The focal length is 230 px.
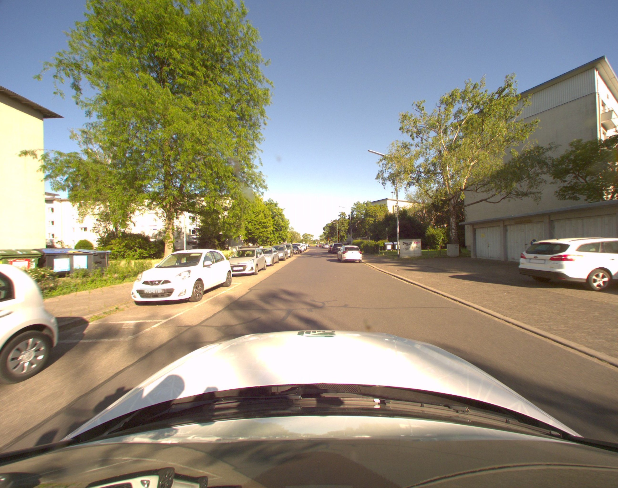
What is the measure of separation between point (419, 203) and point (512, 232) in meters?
56.2

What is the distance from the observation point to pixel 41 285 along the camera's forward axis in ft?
10.3

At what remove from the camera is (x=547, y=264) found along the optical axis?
708 cm

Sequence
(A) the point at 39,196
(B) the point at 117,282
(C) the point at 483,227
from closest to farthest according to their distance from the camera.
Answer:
(B) the point at 117,282, (C) the point at 483,227, (A) the point at 39,196

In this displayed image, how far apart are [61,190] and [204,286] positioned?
21957 mm

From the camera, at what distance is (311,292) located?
7410 mm

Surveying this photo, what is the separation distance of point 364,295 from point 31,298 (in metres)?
6.56

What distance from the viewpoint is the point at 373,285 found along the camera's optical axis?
8494 millimetres

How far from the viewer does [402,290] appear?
7.59m

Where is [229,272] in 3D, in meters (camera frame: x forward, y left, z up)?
(9.34, 3.40, -1.21)

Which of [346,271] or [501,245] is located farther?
[501,245]

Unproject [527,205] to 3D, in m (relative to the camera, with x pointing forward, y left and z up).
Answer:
(23.89, -22.09, 3.74)

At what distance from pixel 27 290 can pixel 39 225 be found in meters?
25.0

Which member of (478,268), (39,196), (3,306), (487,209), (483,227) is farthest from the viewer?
(487,209)

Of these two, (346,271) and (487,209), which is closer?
(346,271)

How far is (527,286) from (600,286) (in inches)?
60.8

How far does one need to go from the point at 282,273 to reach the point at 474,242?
48.1ft

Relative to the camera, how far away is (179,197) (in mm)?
16979

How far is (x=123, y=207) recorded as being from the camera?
63.5ft

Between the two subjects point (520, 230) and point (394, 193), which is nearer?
point (520, 230)

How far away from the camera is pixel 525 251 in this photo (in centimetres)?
795

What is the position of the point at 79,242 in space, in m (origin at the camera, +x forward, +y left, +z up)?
(41.96, 42.33, -0.03)

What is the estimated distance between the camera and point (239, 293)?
7603 millimetres
